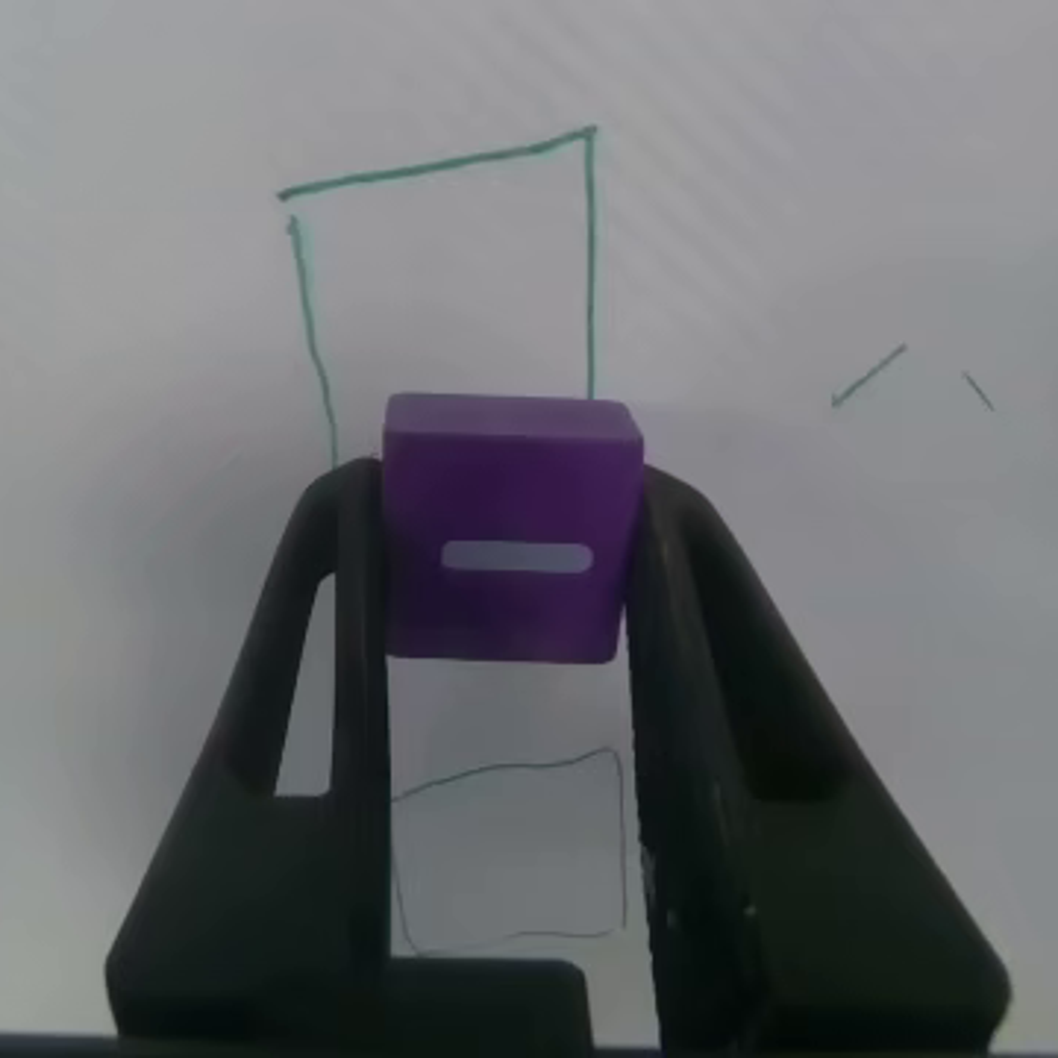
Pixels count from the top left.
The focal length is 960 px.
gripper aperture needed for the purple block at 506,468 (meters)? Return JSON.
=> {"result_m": 0.029}
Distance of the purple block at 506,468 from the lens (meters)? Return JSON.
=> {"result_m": 0.109}
